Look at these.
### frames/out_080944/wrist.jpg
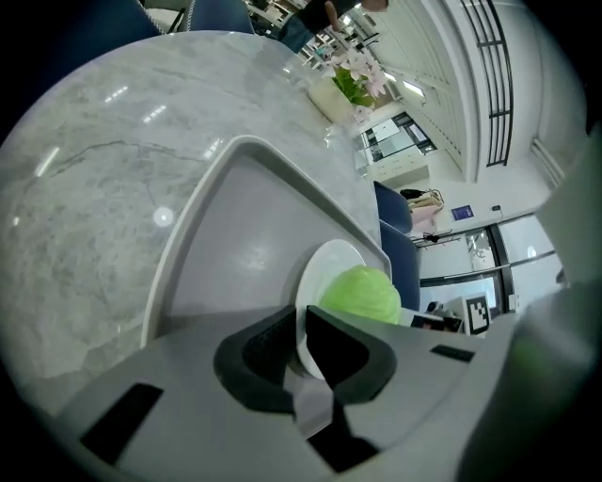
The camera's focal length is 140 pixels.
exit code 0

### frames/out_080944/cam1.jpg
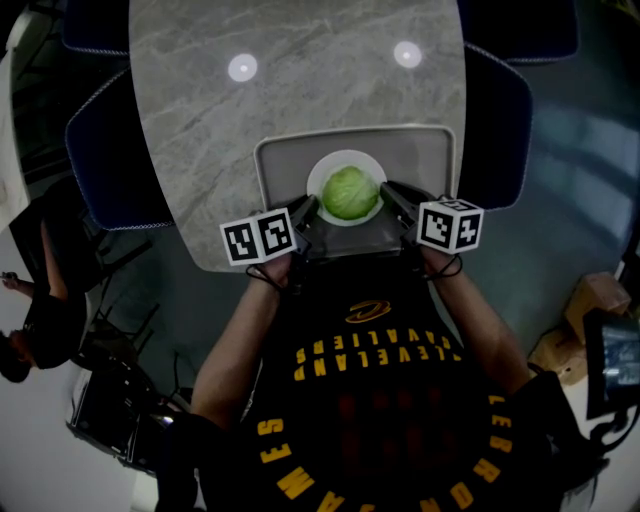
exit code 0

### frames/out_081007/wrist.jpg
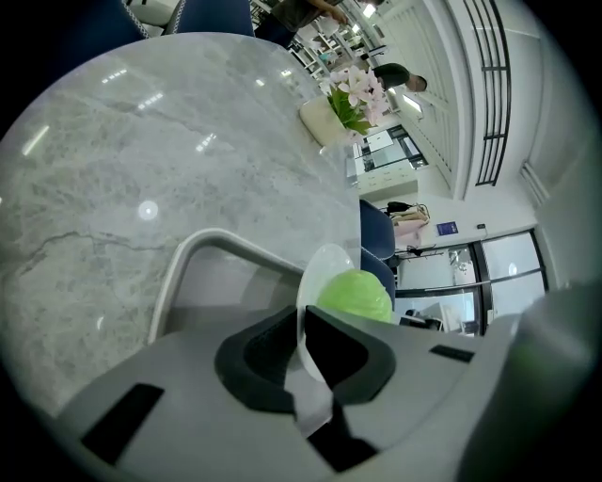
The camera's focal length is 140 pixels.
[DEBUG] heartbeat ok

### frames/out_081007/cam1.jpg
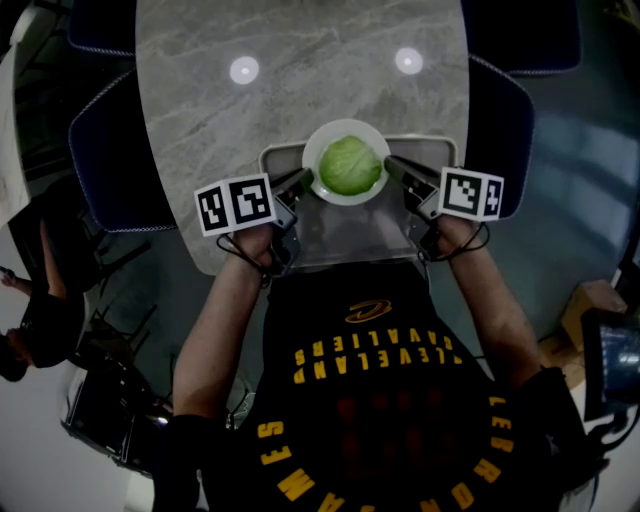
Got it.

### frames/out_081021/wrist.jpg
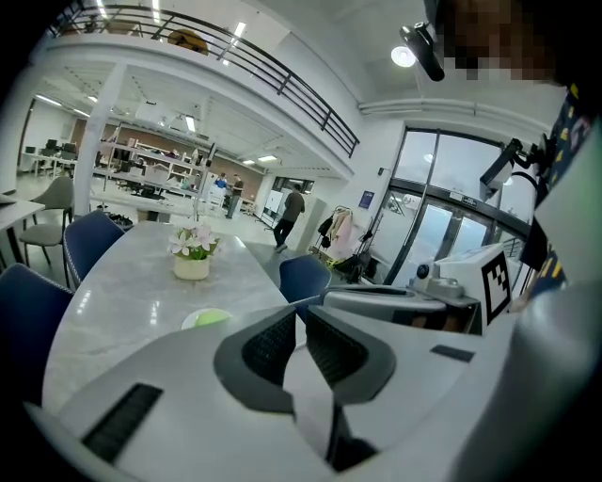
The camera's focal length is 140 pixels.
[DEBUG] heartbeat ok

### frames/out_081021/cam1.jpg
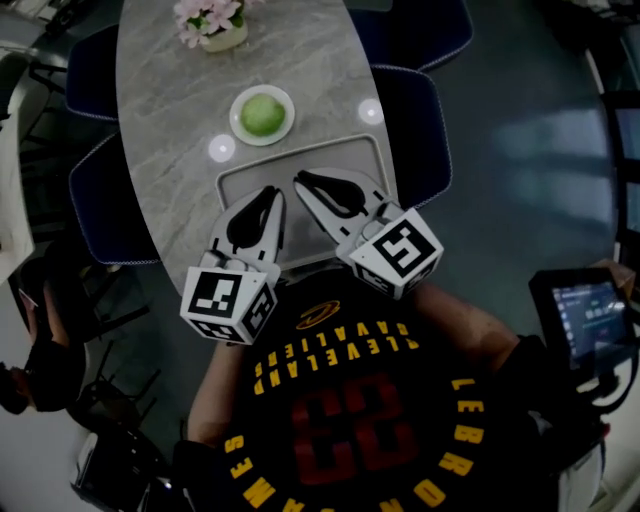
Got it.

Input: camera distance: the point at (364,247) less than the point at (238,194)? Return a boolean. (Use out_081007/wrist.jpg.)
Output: false
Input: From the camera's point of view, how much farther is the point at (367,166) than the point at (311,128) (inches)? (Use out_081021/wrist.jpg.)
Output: The point at (367,166) is farther by 38.9 inches.
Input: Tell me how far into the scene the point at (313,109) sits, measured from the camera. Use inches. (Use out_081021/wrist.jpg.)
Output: 98.0 inches.
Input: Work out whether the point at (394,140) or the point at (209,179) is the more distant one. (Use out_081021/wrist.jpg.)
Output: The point at (209,179).
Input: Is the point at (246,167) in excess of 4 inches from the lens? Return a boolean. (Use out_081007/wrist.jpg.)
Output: true
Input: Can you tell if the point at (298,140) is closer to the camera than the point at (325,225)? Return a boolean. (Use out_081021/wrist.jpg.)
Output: true
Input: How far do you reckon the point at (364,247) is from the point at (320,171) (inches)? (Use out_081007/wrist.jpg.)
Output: Best guess: 20.2 inches.
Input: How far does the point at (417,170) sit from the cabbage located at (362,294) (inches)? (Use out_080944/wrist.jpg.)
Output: I'd say 163.3 inches.
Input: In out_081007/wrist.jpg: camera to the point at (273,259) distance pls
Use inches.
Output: Approximately 5.3 inches.
